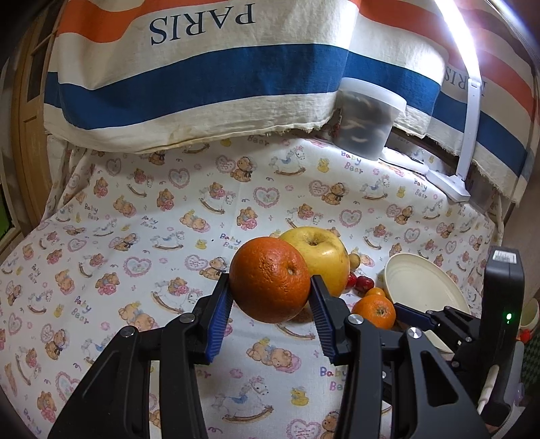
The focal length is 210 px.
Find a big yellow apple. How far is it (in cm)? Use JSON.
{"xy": [323, 250], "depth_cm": 18.5}
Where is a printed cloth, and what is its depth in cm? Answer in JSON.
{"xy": [141, 236], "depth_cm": 24.8}
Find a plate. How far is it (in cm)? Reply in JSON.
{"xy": [417, 284], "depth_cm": 26.9}
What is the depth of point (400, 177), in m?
0.26
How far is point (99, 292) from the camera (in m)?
0.16
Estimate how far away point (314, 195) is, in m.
0.29
